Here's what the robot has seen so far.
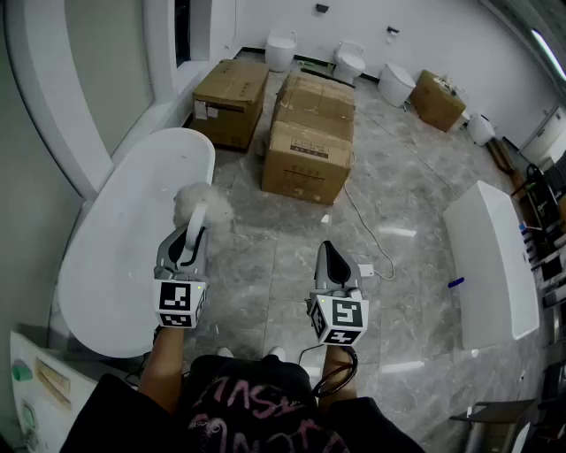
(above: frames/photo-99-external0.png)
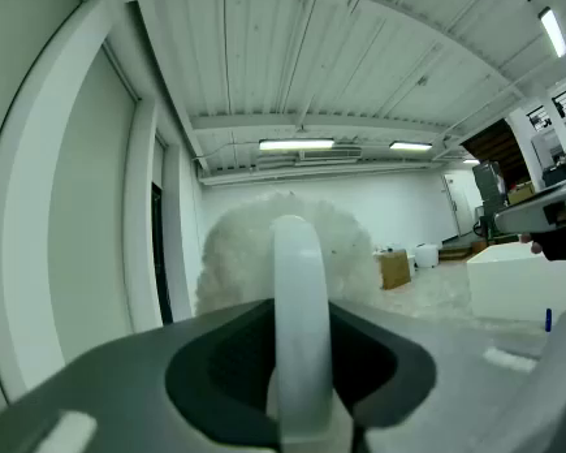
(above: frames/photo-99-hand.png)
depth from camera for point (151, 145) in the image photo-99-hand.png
1.39m
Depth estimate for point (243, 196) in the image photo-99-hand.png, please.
3.61m
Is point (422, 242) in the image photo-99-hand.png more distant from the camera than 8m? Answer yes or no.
no
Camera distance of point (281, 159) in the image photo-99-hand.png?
3.43m
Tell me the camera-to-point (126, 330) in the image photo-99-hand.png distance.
1.06m
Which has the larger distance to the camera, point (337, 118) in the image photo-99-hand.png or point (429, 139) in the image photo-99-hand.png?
point (429, 139) in the image photo-99-hand.png
